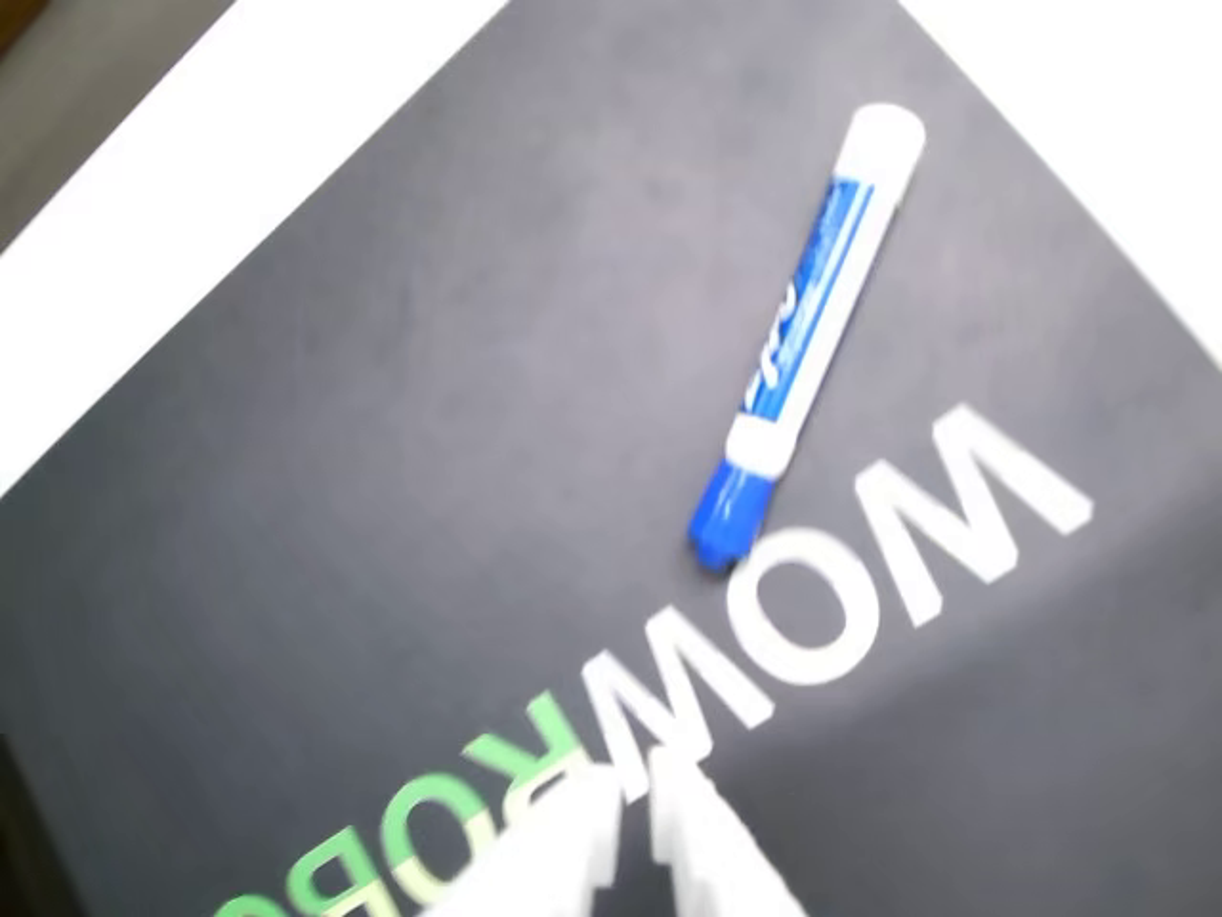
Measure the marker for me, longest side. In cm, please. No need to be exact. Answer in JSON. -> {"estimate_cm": 12}
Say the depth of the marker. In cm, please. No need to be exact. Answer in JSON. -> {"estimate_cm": 17}
